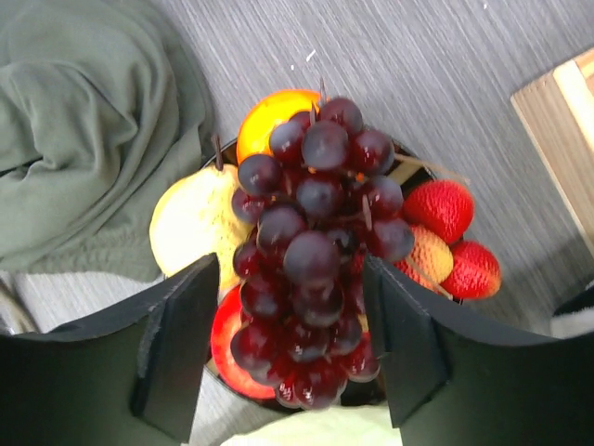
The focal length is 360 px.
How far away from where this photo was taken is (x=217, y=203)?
0.206m

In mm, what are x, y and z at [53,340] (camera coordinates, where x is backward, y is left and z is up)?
(-51, 35, -17)

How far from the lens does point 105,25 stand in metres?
0.229

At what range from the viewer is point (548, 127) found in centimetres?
26.3

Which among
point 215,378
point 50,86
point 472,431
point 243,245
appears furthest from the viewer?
point 215,378

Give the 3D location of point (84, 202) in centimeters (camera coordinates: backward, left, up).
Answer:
(-22.0, 13.0, 1.3)

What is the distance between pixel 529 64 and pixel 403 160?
136 mm

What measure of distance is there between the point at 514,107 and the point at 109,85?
0.970 ft

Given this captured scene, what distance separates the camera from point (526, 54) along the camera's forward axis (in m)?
0.287

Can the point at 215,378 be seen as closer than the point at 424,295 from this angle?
No

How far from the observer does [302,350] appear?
14.8cm

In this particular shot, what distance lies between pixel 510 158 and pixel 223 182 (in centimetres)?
23.0

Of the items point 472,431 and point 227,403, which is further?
point 227,403

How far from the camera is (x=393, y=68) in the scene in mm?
291

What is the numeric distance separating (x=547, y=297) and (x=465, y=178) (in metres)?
0.116

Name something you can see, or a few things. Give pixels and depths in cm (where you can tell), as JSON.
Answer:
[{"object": "yellow pear-like fruit", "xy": [189, 223], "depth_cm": 20.7}, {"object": "red apple", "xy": [224, 344]}]

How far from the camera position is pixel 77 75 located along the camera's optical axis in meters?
0.211

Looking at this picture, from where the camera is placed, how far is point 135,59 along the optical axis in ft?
0.740
